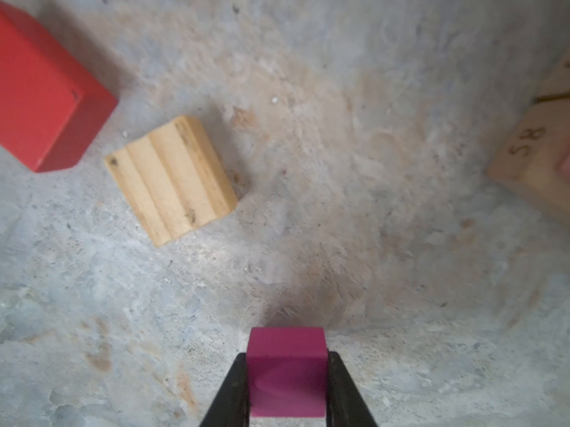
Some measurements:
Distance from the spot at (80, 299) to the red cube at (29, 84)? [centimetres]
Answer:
7.8 cm
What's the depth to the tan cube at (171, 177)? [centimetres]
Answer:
7.6 cm
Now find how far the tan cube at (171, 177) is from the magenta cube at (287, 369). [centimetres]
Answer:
7.3 cm
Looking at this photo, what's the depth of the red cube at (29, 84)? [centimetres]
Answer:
7.0 cm
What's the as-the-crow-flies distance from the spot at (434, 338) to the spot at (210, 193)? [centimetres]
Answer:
11.6 cm
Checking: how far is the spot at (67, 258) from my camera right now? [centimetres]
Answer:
9.8 cm
